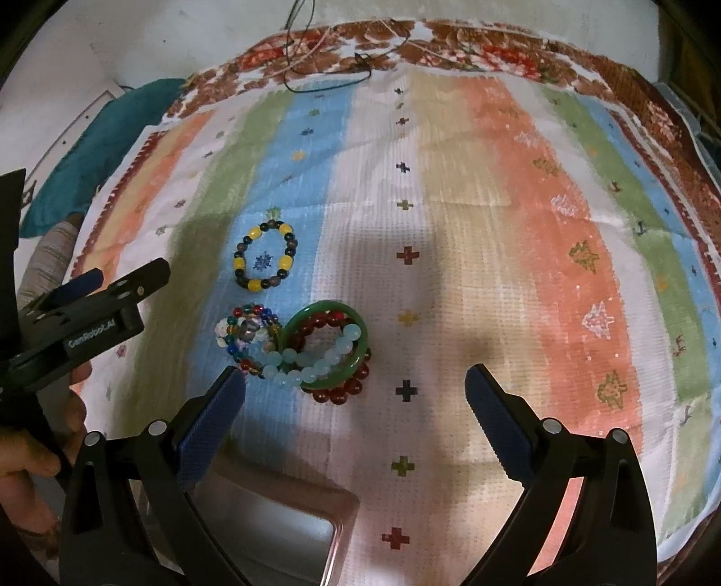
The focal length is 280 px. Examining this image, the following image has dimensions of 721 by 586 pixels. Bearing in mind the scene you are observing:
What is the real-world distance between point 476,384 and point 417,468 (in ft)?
0.341

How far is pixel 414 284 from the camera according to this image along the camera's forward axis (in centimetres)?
22.5

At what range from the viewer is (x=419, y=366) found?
19.5 centimetres

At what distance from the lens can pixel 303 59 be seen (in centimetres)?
51.8

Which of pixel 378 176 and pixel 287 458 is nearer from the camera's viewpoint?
pixel 287 458

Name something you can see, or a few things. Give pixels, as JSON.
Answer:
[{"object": "metal tin", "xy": [288, 531]}]

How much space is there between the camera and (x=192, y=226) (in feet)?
1.013

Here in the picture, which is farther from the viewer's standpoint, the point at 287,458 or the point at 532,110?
the point at 532,110

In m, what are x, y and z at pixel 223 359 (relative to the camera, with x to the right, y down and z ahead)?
(-0.122, 0.058, 0.223)

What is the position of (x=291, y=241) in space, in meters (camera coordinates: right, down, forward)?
(-0.067, -0.052, 0.264)

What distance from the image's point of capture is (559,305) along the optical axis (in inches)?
7.80

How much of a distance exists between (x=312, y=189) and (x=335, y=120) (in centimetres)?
16.0

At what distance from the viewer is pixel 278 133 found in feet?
1.219

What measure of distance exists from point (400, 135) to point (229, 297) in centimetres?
28.3

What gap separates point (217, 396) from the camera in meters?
0.084

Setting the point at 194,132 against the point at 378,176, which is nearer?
the point at 378,176

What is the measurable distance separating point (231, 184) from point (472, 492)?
42.8cm

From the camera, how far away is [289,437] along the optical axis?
18.8 centimetres
